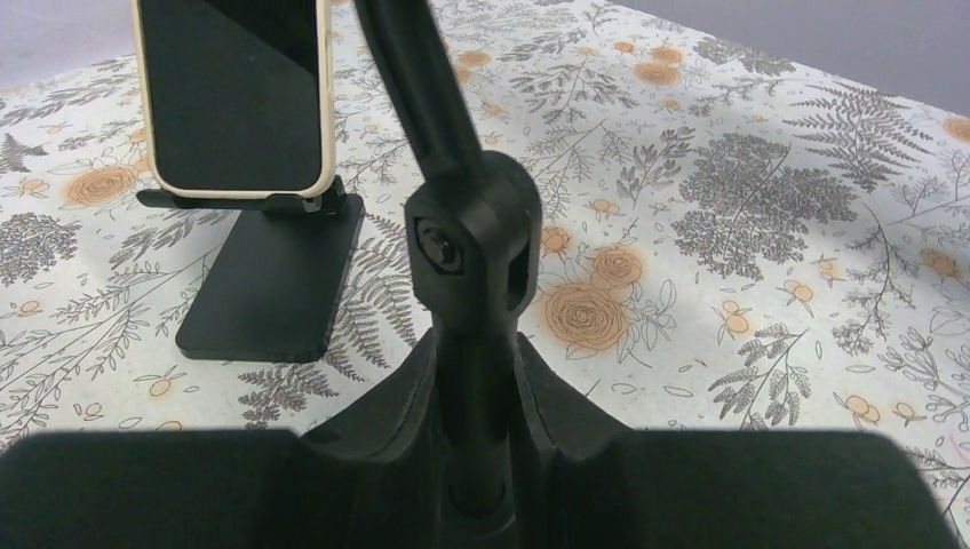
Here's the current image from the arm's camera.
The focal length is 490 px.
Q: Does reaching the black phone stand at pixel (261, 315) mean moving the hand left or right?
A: left
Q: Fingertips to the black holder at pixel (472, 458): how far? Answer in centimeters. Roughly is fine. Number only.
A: 4
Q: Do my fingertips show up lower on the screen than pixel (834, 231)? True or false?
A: true
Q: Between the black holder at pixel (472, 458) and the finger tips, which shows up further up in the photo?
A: the finger tips
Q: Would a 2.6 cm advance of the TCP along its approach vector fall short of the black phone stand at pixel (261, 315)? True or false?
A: true
